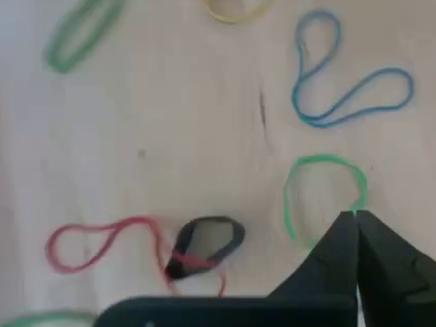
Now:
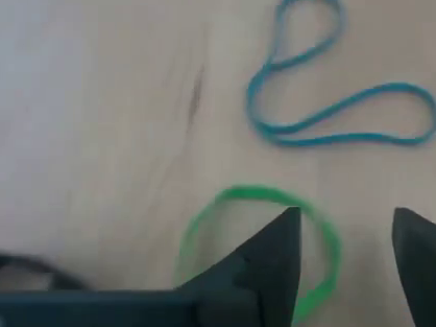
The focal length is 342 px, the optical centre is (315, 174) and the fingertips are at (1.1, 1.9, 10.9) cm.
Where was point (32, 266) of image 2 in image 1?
[217, 222]
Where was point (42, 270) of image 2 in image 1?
[223, 221]
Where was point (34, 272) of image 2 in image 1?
[219, 222]
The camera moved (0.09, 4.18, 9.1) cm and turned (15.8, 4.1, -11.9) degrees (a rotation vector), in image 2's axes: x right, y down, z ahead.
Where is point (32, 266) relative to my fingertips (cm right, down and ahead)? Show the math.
In image 1: (217, 222)
Lens distortion: small
With the camera's turn undone = (217, 222) rotated by (-15.8, -4.1, 11.9) degrees = (162, 300)
Shift in x = 162 - 32 = 130 px
Pixels from centre = 162 - 315 = -153 px
Depth = (focal length × move right - pixels from centre × move ahead) / shift = (342 × 0.09 - (-153) × 9.1) / 130 = (30.78 - (-1392.3)) / 130 = 1423.08 / 130 = 10.9 cm
Right of the camera = (x - centre x) × depth / focal length = (32 - 315) × 10.9 / 342 = -9.0 cm
Down from the camera = (y - centre y) × depth / focal length = (266 - 174) × 10.9 / 342 = 2.9 cm
Offset = (right, down, depth) - fingertips = (-9.0, 2.9, 10.9) - (1.1, 1.9, 10.9) = (-10.1, 1.0, 0.0) cm
Is that point where the fingertips would close? no
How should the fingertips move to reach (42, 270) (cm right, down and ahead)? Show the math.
In image 1: (223, 221)
Lens distortion: small
With the camera's turn undone = (223, 221) rotated by (-15.8, -4.1, 11.9) degrees = (169, 300)
Shift in x = 169 - 42 = 127 px
Pixels from centre = 169 - 315 = -146 px
Depth = (focal length × move right - pixels from centre × move ahead) / shift = (342 × 0.09 - (-146) × 9.1) / 127 = (30.78 - (-1328.6)) / 127 = 1359.38 / 127 = 10.7 cm
Right of the camera ≈ -8.7 cm
Down from the camera ≈ 3.0 cm
Offset = (right, down, depth) - fingertips = (-8.7, 3.0, 10.7) - (1.1, 1.9, 10.9) = (-9.8, 1.1, -0.2) cm
Is that point where the fingertips would close? no
